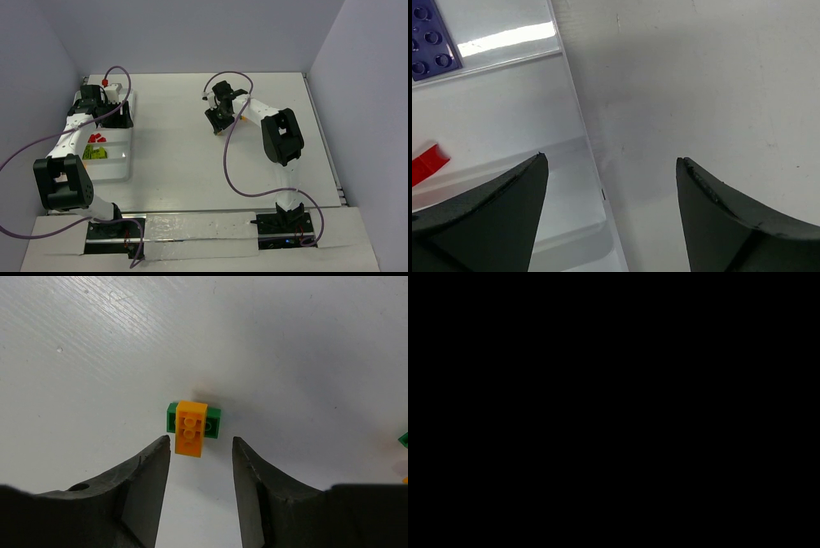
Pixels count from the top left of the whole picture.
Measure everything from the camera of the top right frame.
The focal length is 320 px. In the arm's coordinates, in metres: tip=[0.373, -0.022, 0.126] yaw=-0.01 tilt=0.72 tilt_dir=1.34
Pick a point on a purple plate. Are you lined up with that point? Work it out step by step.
Purple plate: at (416, 24)
Where the gripper would land, going straight down: (590, 121)
Gap right in the picture ≈ -0.118 m
Gap up in the picture ≈ 0.071 m
Picture right, in the arm's axes = (cos(yaw), sin(yaw)) = (cos(-0.01), sin(-0.01)) = (1.000, -0.010)
Picture up, in the arm's axes = (-sin(yaw), cos(yaw)) = (0.010, 1.000)
Move = gap right * picture right + gap up * picture up = -0.118 * (1.000, -0.010) + 0.071 * (0.010, 1.000) = (-0.117, 0.072) m
Target = tip + move = (0.373, -0.022) + (-0.117, 0.072) = (0.256, 0.050) m
Length of the move = sqrt((-0.117)^2 + 0.072^2) = 0.137 m
Lined up (within 0.02 m)? 0.137 >= 0.02, so no
